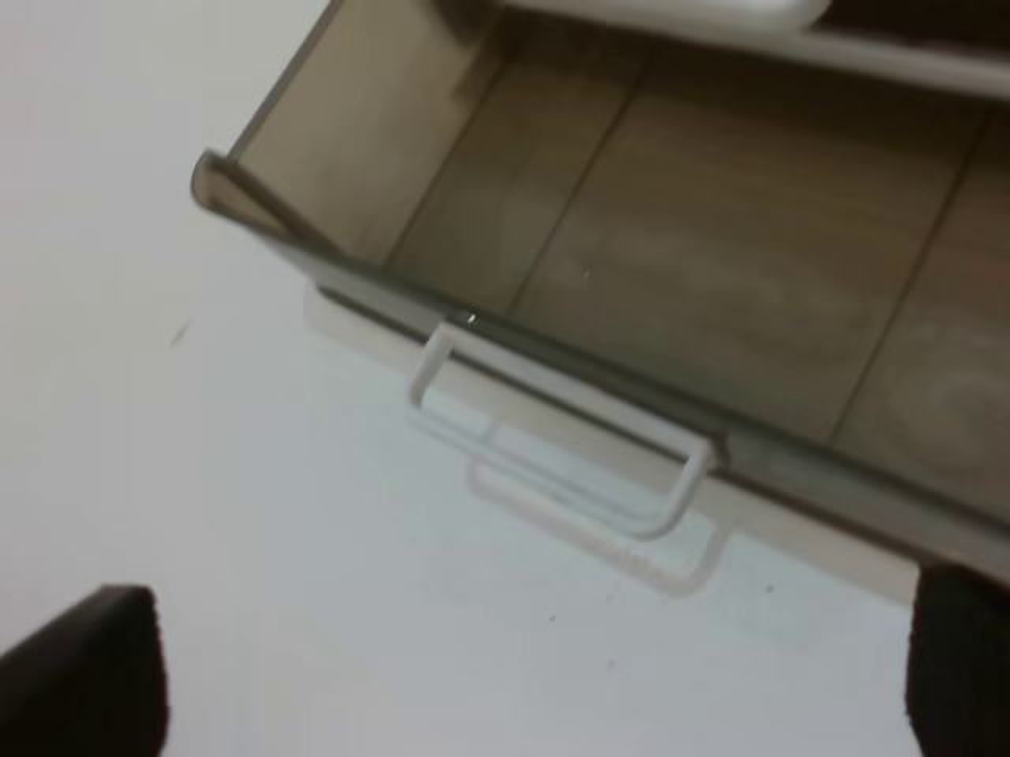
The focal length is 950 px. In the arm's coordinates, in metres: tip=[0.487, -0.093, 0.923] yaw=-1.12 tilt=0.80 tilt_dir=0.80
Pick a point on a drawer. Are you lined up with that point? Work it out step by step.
Drawer: pixel (680, 238)
Going straight down, the gripper lands at: (737, 688)
Gap right in the picture ~ -0.007 m
Gap up in the picture ~ 0.171 m
Picture right, in the arm's axes = (cos(yaw), sin(yaw)) = (cos(-1.12), sin(-1.12)) = (0.436, -0.900)
Picture up, in the arm's axes = (-sin(yaw), cos(yaw)) = (0.900, 0.436)
Move = gap right * picture right + gap up * picture up = -0.007 * (0.436, -0.900) + 0.171 * (0.900, 0.436) = (0.151, 0.081) m
New position = tip + move = (0.487, -0.093) + (0.151, 0.081) = (0.638, -0.012) m
Length of the move = sqrt(0.151**2 + 0.081**2) = 0.171 m
Lined up (within 0.02 m)? 0.171 >= 0.02, so no
